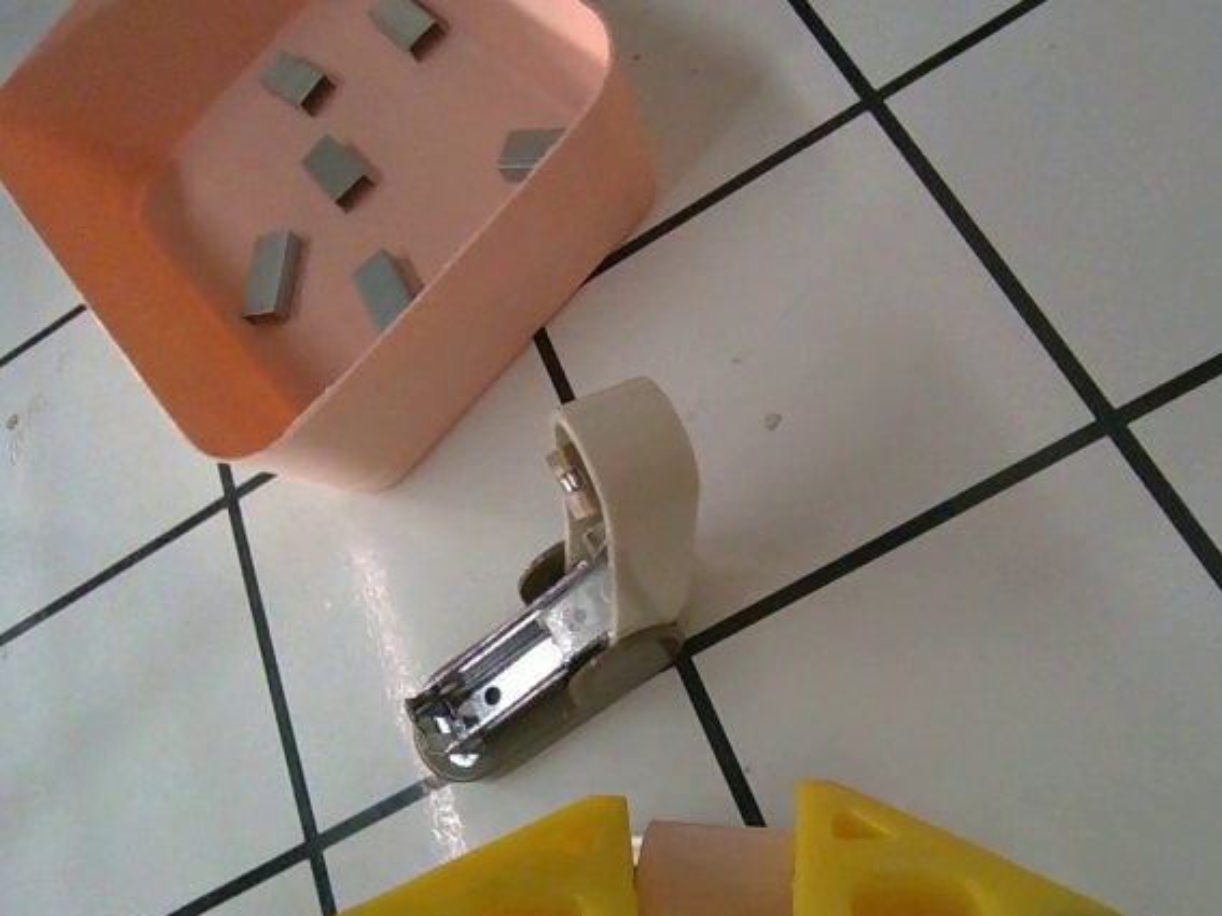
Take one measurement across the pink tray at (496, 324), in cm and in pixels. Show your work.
Real span ≈ 15.4 cm
Opposite edges: (46, 244), (617, 244)
Span in pixels = 617 - 46 = 571 px
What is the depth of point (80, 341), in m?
0.28
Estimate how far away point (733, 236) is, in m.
0.21
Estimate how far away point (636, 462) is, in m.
0.12
